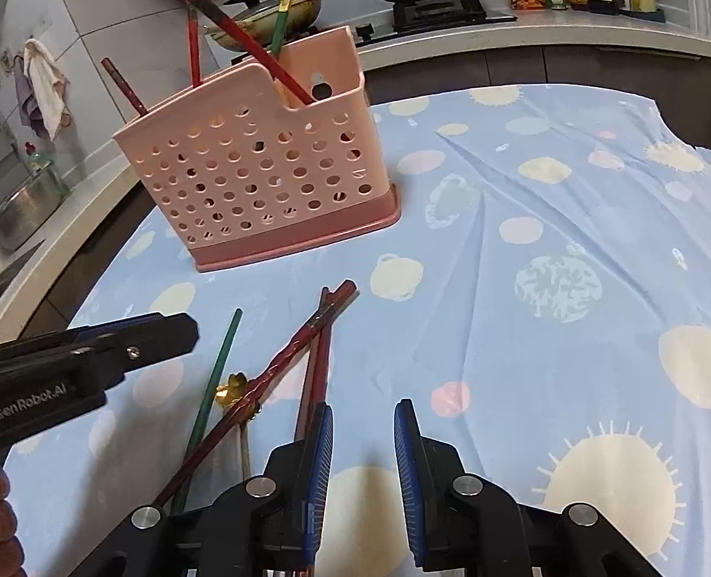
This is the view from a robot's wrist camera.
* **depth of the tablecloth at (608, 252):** 0.20 m
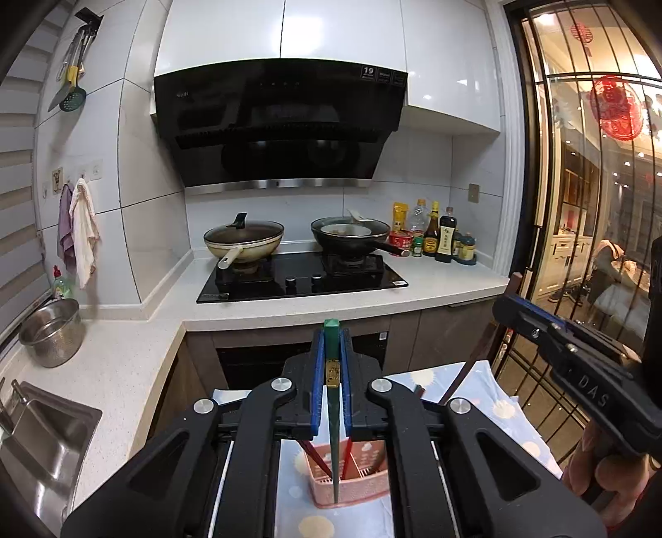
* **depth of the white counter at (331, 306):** 0.78 m
